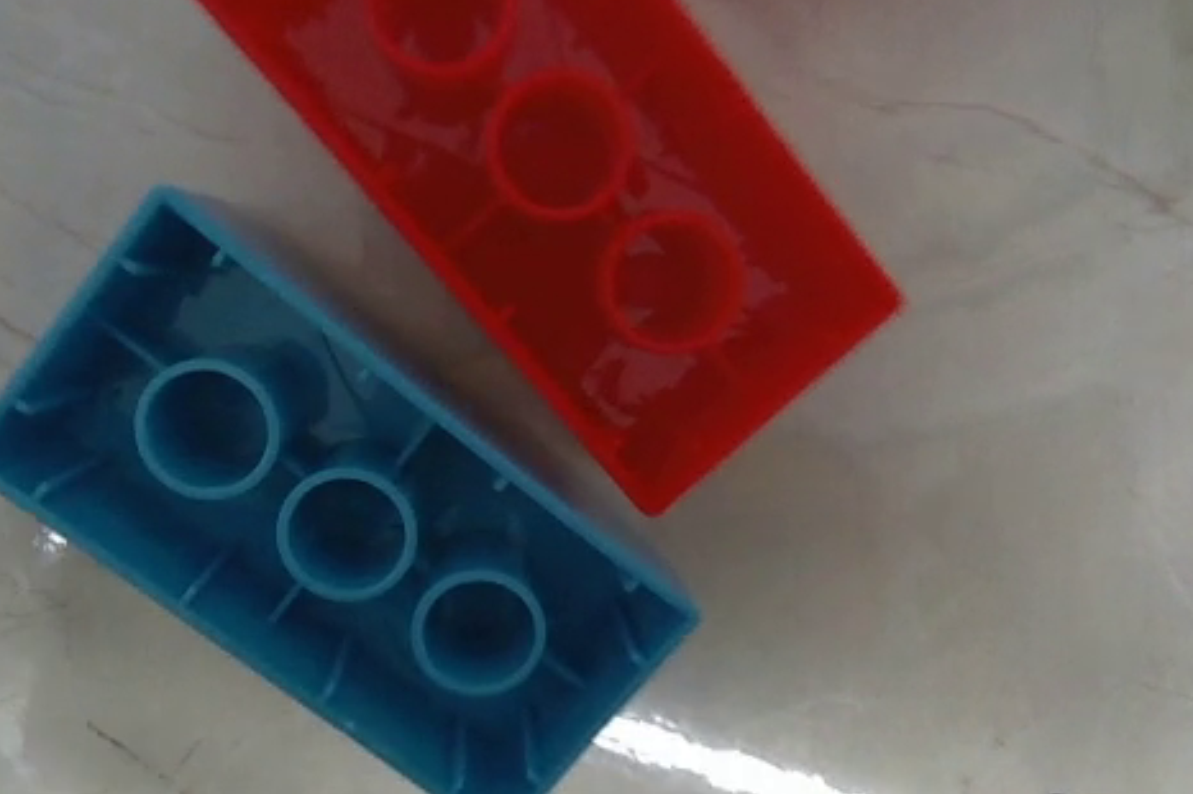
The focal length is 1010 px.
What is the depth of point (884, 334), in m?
0.117
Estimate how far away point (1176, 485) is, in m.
0.125
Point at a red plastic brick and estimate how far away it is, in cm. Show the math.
Position in the image: (462, 21)
Opposite edges: (410, 239), (679, 6)
Size in the image = √((679 − 410)² + (239 − 6)²) = 356 px
True size ≈ 3.1 cm
Distance from the camera = focal length × true size ÷ size in the image = 1010 × 3.1 ÷ 356 = 8.8 cm
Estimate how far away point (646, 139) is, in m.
0.092
